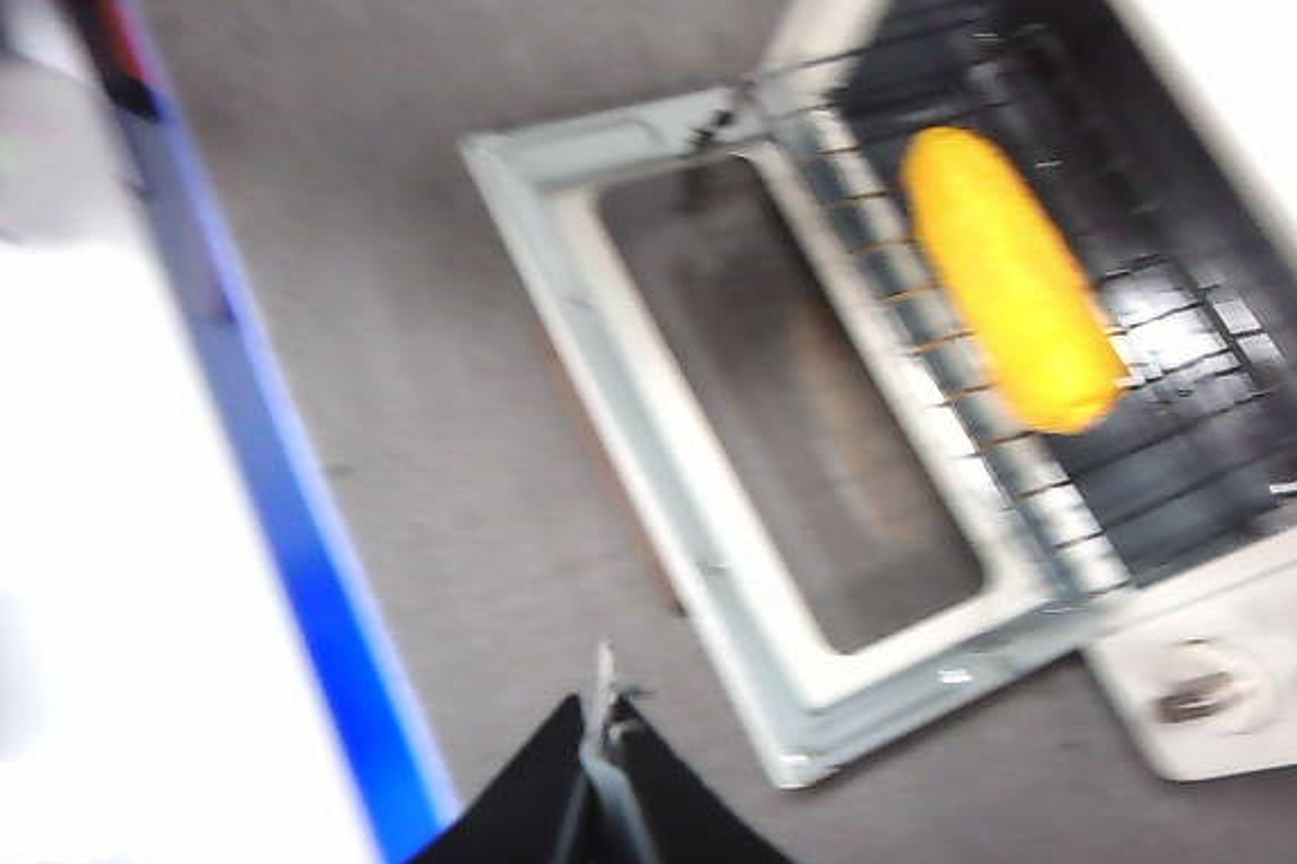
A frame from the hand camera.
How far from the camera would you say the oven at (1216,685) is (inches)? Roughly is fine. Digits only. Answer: 15
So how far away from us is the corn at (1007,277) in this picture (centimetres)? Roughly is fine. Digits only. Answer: 39
